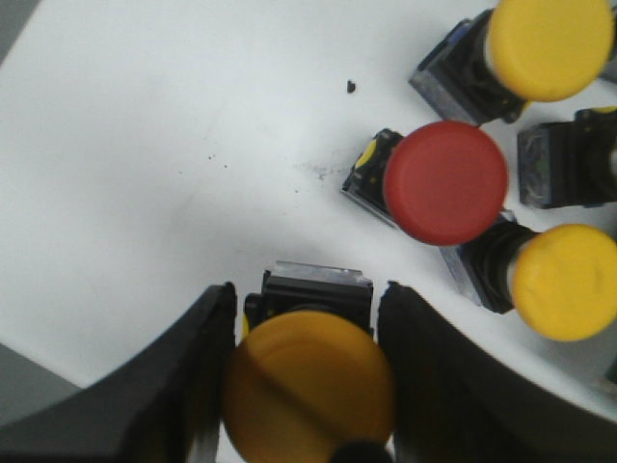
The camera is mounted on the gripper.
Q1. Would the red button at column 443, row 181 make it through a 3 in-wide passage?
A1. yes

Q2. distance from camera to the yellow button at column 309, row 392 in inches?
A2. about 4 in

Q3. Compute the norm of the vector from the red button at column 443, row 181 to the yellow button at column 309, row 392. Use inches.
A3. about 3 in

